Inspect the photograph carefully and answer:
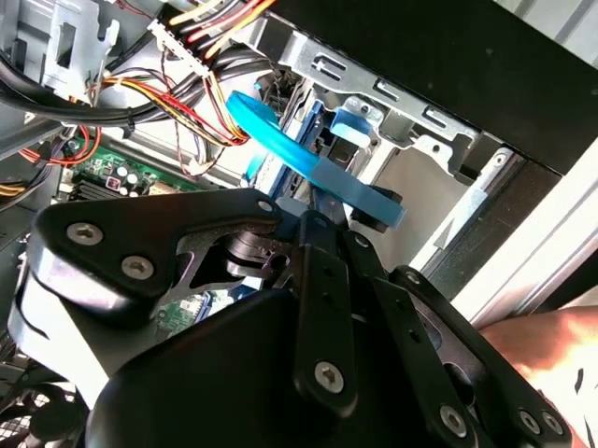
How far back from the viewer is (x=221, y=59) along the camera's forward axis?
0.741ft

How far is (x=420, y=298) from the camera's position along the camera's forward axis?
0.114 metres

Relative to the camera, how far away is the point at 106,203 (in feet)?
0.268

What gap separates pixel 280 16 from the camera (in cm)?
12.3

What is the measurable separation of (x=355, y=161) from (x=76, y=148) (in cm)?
25.4

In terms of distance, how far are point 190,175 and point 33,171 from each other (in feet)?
0.447

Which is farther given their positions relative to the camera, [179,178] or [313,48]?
[179,178]

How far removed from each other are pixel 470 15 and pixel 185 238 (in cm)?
11.7

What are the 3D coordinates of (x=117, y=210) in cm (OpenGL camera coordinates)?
(-4.0, 0.3, -8.1)

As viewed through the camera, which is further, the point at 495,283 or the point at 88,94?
the point at 495,283

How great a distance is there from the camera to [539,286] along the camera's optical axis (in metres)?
0.405

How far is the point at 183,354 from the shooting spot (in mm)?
63

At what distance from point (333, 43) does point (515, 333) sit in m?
0.396

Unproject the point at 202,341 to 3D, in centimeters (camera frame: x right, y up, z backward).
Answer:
(-1.7, -2.2, -6.7)

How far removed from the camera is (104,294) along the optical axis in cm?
6.6

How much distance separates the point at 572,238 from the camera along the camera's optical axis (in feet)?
1.235

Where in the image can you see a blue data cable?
(266,126)

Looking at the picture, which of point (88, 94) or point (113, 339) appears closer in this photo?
point (113, 339)
